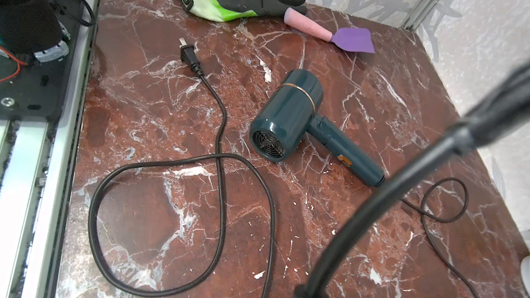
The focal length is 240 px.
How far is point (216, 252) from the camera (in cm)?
26.5
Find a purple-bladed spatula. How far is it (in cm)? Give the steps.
Position in the image: (352, 39)
Opposite edges: (284, 20), (372, 44)
Span in the image = sqrt((372 - 284)^2 + (44 - 20)^2) = 91 px
True span: about 19.4 cm
Distance = focal length * true span / span in the image = 240 * 19.4 / 91 = 51.2 cm
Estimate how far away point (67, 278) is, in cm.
21.6
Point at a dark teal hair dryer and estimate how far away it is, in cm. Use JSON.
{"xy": [287, 118], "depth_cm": 30.4}
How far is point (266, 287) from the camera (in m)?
0.268
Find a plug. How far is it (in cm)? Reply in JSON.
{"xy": [187, 49], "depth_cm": 33.6}
